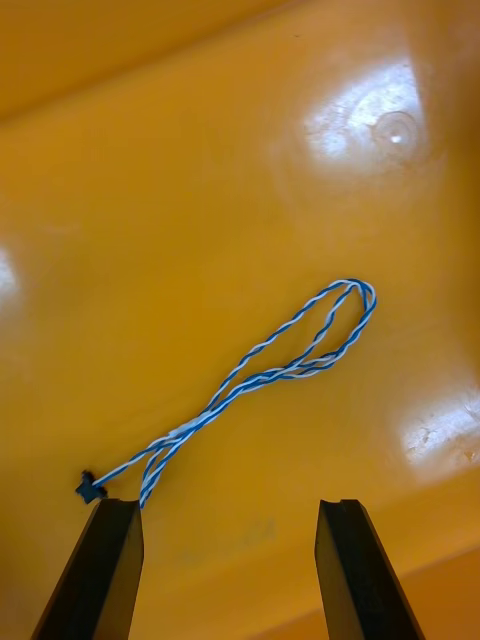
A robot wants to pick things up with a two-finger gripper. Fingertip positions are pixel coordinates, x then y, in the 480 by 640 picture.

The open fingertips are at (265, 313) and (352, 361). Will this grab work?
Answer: Yes

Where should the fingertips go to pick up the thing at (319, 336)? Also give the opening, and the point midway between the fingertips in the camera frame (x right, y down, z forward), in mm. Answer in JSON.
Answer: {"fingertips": [[289, 309], [341, 343]], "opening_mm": 28, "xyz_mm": [36, 3, 167]}

